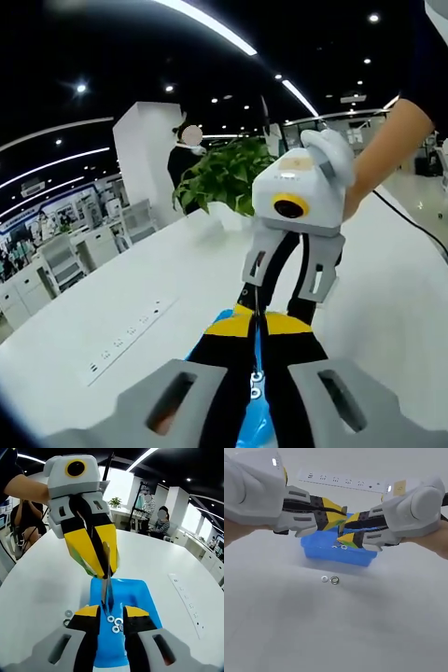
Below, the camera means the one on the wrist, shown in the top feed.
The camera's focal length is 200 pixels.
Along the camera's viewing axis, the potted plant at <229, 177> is 61.1 centimetres out.
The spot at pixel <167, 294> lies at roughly 43.9 centimetres from the camera.
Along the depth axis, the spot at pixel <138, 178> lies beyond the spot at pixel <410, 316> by 295.2 centimetres.
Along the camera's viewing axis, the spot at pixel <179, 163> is 140.9 centimetres out.
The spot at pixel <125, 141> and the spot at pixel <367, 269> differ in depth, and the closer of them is the spot at pixel <367, 269>.
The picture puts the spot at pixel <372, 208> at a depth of 54.4 centimetres.
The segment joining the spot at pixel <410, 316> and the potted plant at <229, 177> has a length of 58.4 centimetres.
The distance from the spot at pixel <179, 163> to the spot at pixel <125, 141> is 242.9 centimetres.
